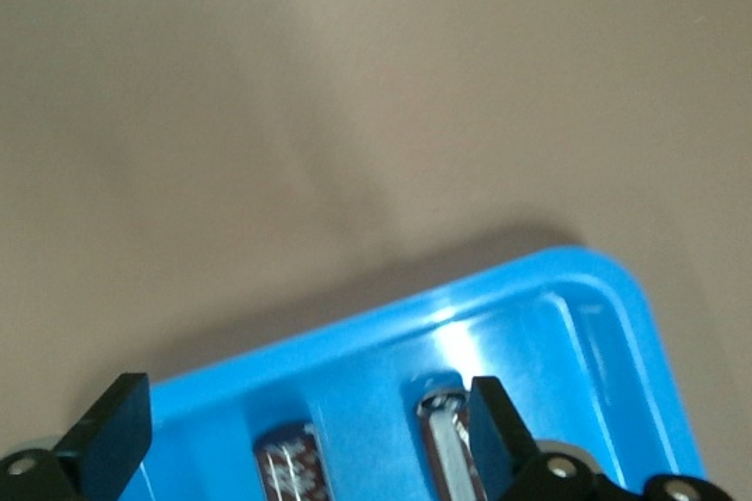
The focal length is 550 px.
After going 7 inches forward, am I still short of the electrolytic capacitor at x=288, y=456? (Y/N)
N.
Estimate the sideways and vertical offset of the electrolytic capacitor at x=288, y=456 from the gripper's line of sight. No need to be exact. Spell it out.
Left by one inch, down by two inches.
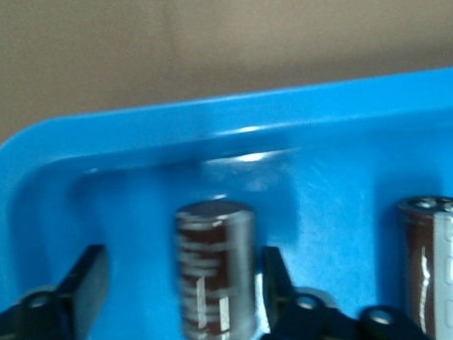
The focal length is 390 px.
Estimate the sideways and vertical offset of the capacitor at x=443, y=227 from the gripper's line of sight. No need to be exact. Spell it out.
Right by four inches, up by one inch.
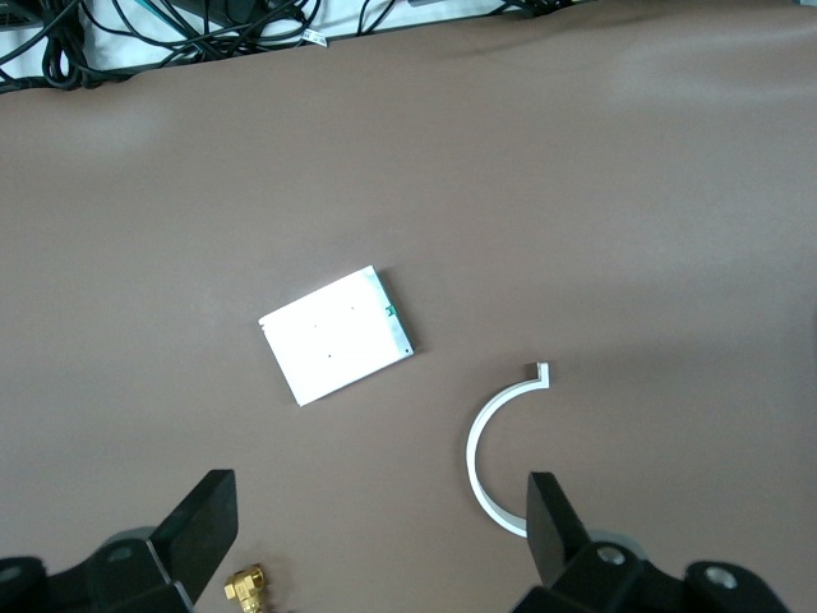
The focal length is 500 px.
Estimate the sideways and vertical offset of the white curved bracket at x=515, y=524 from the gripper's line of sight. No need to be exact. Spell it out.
Right by five inches, down by seven inches.
